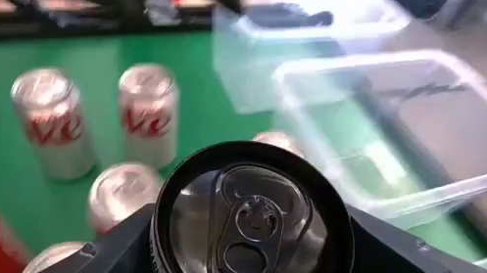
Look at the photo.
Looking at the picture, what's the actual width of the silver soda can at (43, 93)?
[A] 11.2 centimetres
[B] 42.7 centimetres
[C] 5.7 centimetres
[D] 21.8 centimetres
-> C
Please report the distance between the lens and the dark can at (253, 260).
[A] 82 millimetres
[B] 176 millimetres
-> A
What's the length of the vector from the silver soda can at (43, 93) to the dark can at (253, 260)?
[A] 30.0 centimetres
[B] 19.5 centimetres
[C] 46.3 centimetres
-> A
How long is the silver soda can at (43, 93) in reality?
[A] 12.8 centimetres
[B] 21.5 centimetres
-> A
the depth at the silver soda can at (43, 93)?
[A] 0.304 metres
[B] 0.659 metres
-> A
